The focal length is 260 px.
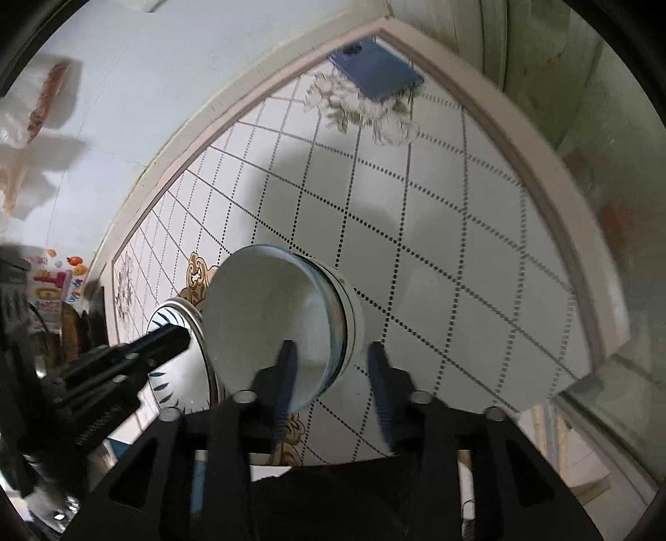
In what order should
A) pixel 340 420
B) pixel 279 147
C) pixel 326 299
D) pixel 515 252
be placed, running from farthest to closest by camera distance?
pixel 279 147 > pixel 340 420 > pixel 515 252 > pixel 326 299

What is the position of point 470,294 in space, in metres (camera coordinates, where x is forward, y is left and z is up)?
(0.195, -0.117, -0.010)

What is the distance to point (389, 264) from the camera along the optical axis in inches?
8.94

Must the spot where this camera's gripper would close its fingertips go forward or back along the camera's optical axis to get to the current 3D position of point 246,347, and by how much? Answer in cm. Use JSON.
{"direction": "forward", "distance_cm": 7.1}

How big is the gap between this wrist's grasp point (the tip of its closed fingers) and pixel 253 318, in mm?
101

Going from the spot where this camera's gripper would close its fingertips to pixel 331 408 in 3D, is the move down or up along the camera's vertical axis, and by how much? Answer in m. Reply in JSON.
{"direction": "down", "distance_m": 0.089}

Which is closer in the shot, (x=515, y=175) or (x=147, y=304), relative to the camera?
(x=515, y=175)

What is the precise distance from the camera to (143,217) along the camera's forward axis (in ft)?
1.509

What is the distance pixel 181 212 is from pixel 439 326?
16.62 inches

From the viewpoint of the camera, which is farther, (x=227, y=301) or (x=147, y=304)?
(x=147, y=304)

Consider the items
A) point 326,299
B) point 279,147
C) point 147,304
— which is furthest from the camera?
point 147,304

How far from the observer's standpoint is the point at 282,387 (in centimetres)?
8.8

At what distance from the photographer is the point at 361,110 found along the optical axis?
9.95 inches

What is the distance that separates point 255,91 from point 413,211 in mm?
351

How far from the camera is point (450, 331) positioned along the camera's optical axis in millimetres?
199

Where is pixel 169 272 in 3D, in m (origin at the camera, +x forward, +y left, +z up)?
(0.378, 0.274, 0.015)

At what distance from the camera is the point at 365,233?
24.0cm

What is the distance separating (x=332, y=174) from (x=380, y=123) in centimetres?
8.0

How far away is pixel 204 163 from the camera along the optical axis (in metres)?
0.369

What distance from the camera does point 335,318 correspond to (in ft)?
0.482

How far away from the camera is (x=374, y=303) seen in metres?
0.230

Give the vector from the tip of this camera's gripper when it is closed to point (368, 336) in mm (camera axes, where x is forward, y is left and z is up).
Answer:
(100, -33, -13)

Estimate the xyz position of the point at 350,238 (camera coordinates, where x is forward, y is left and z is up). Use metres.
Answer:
(0.245, -0.019, 0.041)

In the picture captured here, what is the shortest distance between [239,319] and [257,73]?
1.309 feet

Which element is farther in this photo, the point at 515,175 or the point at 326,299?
the point at 515,175

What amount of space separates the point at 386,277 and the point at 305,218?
10.7 centimetres

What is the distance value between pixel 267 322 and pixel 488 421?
0.602 feet
